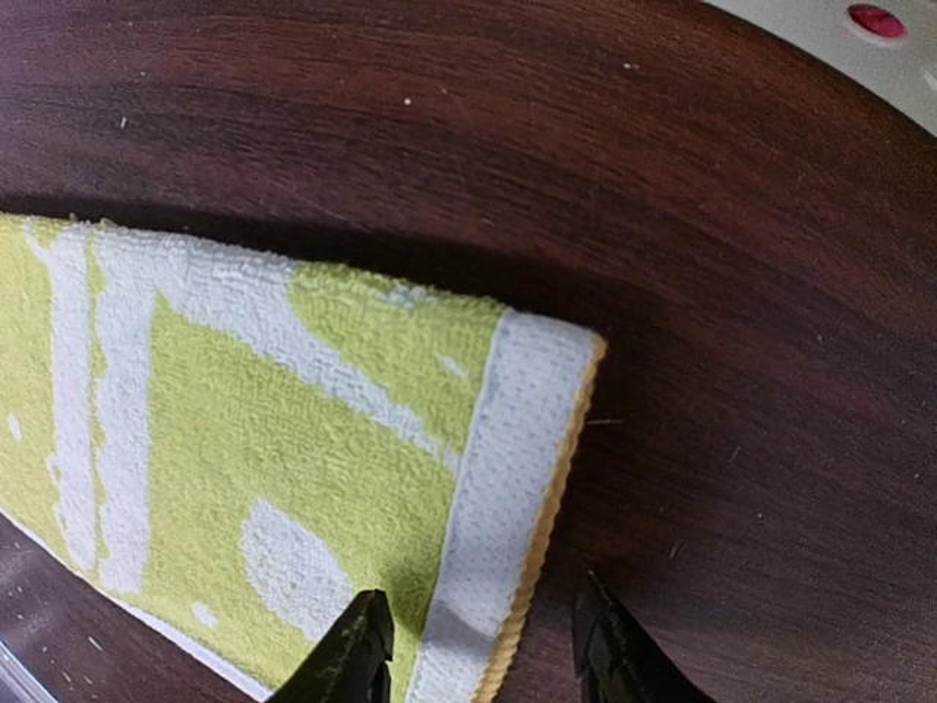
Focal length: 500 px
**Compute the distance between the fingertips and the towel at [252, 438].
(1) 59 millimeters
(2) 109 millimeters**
1

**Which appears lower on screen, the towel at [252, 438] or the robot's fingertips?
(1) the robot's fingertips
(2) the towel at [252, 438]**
1

